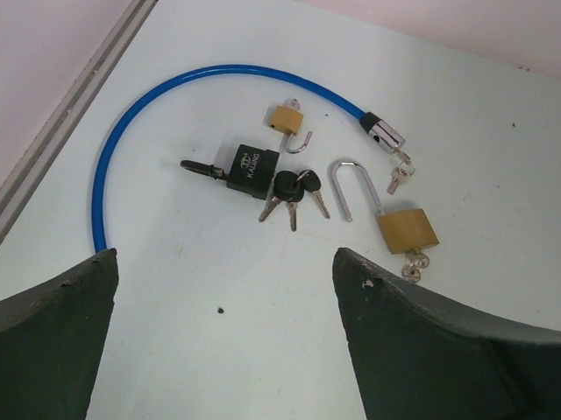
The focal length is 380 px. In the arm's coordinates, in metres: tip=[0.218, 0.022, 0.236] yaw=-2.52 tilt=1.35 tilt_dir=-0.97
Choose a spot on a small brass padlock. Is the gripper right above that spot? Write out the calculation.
Small brass padlock: pixel (408, 232)
Where the gripper would land: (205, 343)
Offset right in the picture ≈ 0.220 m
Offset up in the picture ≈ 0.115 m
Picture right, in the arm's axes = (cos(yaw), sin(yaw)) = (cos(-2.52), sin(-2.52)) = (-0.813, -0.582)
Picture up, in the arm's axes = (-sin(yaw), cos(yaw)) = (0.582, -0.813)
Move = offset right * picture right + offset up * picture up = 0.220 * (-0.813, -0.582) + 0.115 * (0.582, -0.813) = (-0.112, -0.222) m
Goal = tip + move = (0.218, 0.022) + (-0.112, -0.222) = (0.106, -0.200) m
Distance to move = sqrt((-0.112)^2 + (-0.222)^2) = 0.249 m
Lined up (within 0.02 m)? 0.249 >= 0.02, so no
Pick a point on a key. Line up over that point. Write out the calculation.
Key: pixel (307, 175)
Where the gripper would land: (205, 343)
Offset right in the picture ≈ 0.115 m
Offset up in the picture ≈ 0.186 m
Picture right, in the arm's axes = (cos(yaw), sin(yaw)) = (cos(-2.52), sin(-2.52)) = (-0.813, -0.582)
Picture up, in the arm's axes = (-sin(yaw), cos(yaw)) = (0.582, -0.813)
Move = offset right * picture right + offset up * picture up = 0.115 * (-0.813, -0.582) + 0.186 * (0.582, -0.813) = (0.015, -0.218) m
Goal = tip + move = (0.218, 0.022) + (0.015, -0.218) = (0.233, -0.196) m
Distance to move = sqrt(0.015^2 + (-0.218)^2) = 0.219 m
Already lined up (within 0.02 m)? 0.219 >= 0.02, so no
